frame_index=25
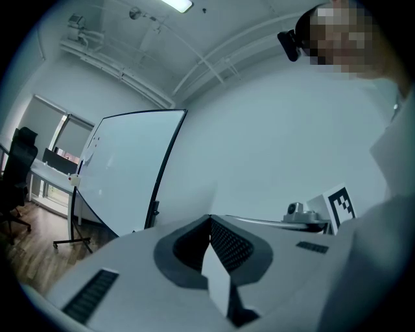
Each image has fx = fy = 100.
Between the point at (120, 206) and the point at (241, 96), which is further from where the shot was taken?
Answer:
The point at (241, 96) is the more distant one.
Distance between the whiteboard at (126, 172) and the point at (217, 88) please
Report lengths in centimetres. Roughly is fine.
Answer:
Somewhere around 194 cm.
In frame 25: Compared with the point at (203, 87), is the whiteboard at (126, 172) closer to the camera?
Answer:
Yep.
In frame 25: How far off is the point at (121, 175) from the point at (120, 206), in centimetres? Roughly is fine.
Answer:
My estimate is 19 cm.
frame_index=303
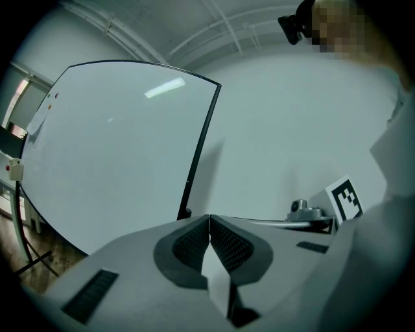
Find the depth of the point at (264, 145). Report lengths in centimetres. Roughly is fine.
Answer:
Estimated at 50 cm.
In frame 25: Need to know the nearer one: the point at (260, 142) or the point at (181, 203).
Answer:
The point at (260, 142), by the look of it.
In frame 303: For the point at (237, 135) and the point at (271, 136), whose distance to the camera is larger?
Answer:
That's the point at (237, 135).
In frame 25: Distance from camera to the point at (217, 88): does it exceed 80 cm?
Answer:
Yep.
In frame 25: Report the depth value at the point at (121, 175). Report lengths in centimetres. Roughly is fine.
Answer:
About 49 cm from the camera.
